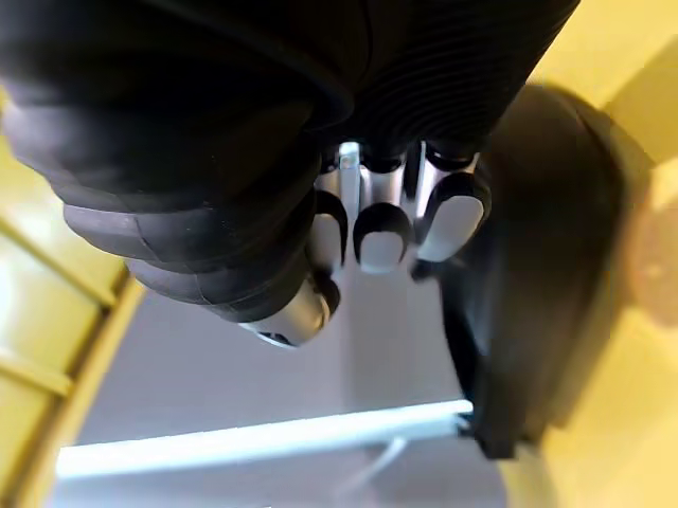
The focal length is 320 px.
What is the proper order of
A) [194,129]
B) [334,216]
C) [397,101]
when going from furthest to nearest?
[334,216] → [397,101] → [194,129]

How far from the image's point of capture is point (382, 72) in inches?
2.45

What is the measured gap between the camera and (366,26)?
0.05 metres

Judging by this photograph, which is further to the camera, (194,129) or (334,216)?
(334,216)

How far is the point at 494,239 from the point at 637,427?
0.09 metres

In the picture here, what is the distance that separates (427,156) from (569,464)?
0.16 m

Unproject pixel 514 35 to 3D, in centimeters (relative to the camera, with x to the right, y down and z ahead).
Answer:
(3.3, -4.2, 5.8)

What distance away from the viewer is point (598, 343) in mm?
136

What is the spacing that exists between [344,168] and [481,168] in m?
0.07

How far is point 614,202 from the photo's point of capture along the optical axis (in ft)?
0.42

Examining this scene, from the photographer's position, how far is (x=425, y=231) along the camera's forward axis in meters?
0.12

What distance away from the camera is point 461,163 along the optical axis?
9.8 cm

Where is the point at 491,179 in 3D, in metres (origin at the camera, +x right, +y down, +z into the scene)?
(0.067, -0.037, 0.136)

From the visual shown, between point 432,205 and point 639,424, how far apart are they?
11.9cm

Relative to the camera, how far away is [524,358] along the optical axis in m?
0.16

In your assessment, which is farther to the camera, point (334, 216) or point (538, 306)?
point (538, 306)

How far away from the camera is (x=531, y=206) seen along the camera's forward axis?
134 mm

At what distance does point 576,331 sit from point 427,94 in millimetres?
138

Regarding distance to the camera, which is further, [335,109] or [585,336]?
[585,336]

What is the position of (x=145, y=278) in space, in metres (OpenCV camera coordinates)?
(-0.044, 0.003, 0.074)

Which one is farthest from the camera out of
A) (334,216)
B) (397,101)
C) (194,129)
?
(334,216)

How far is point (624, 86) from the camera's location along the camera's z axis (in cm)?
12.0

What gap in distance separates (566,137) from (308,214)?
0.12 m
